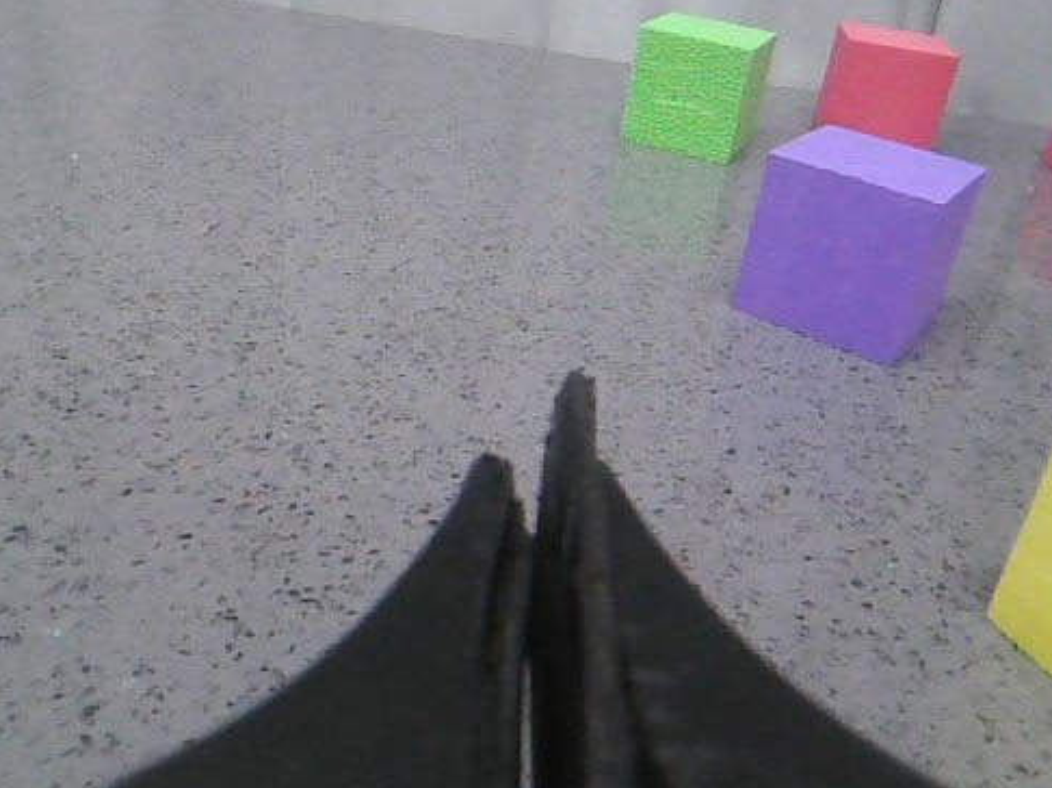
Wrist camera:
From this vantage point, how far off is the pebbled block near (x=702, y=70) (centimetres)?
53.5cm.
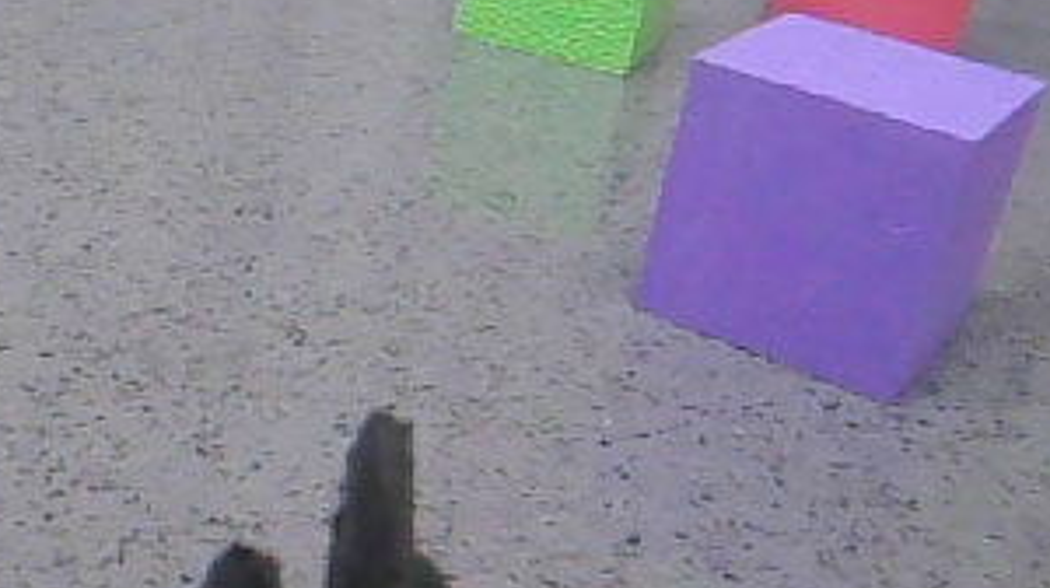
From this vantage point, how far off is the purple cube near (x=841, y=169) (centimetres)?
34.8cm.
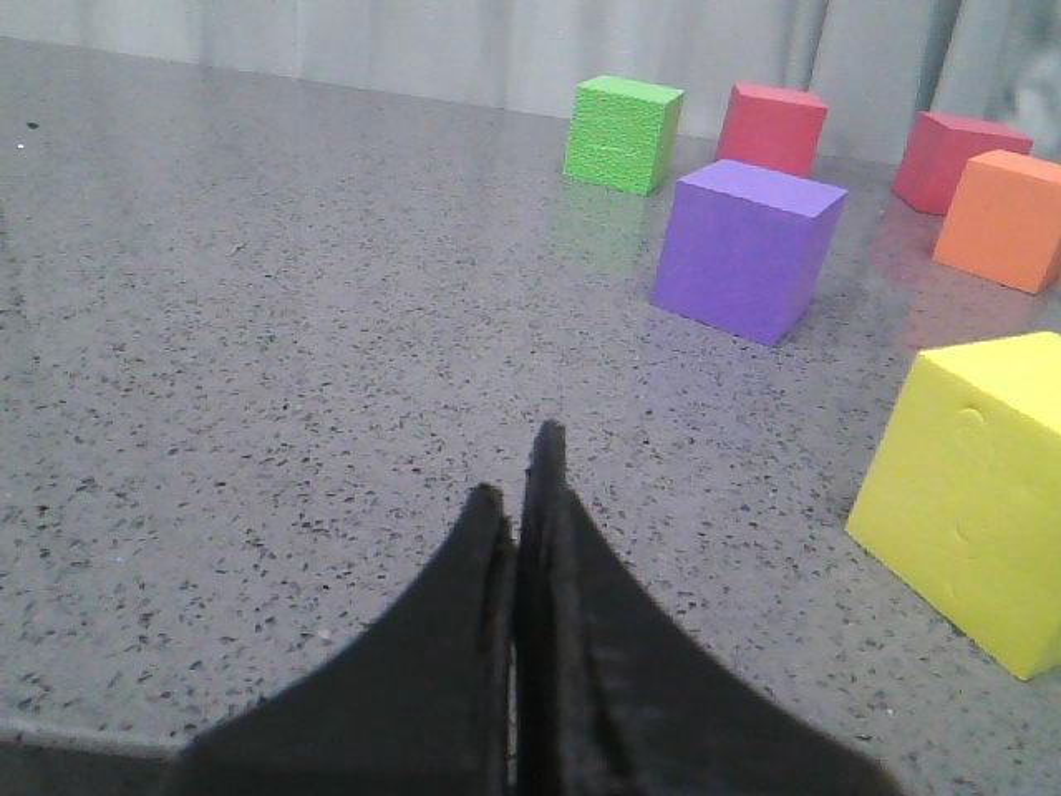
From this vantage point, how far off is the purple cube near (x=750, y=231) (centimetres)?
34.0cm.
